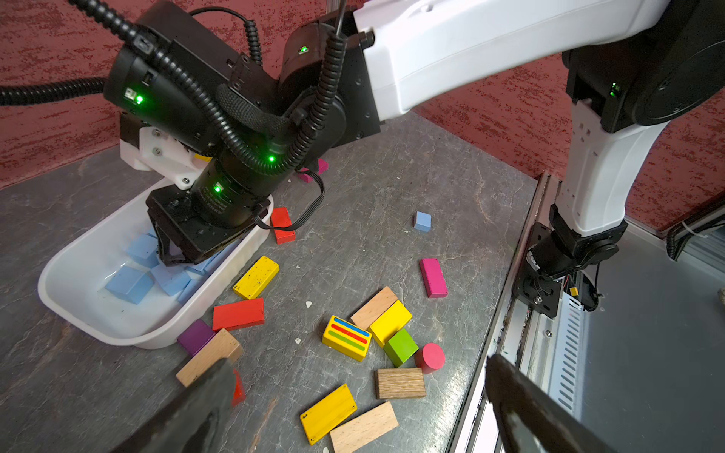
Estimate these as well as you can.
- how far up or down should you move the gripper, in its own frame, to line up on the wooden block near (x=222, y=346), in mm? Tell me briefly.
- It's 161 millimetres down.
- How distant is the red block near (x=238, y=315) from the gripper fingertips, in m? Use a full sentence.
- The distance from the fingertips to the red block near (x=238, y=315) is 0.29 metres.
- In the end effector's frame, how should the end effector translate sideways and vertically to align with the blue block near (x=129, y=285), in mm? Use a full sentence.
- The gripper should go 281 millimetres to the left and 115 millimetres down.
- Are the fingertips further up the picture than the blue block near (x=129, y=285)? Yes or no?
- No.
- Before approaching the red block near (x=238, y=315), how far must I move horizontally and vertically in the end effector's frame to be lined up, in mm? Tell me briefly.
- Go 157 millimetres to the left and 159 millimetres down.
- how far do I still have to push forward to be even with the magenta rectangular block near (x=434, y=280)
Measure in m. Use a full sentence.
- Along the gripper's pointing direction, the magenta rectangular block near (x=434, y=280) lies ahead of the fingertips by 0.26 metres.
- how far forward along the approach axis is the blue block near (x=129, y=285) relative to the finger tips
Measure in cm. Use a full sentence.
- The gripper's remaining advance to be level with the blue block near (x=129, y=285) is 18 centimetres.
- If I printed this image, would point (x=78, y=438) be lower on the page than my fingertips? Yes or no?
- Yes.
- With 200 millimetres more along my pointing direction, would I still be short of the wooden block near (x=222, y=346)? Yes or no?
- no
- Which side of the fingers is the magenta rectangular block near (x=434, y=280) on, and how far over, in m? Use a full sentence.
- To line the gripper up with the magenta rectangular block near (x=434, y=280), it needs to move 0.12 metres to the right.
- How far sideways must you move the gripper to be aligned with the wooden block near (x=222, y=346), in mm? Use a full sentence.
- The left/right gap between the gripper fingers and the wooden block near (x=222, y=346) measures 157 millimetres to the left.
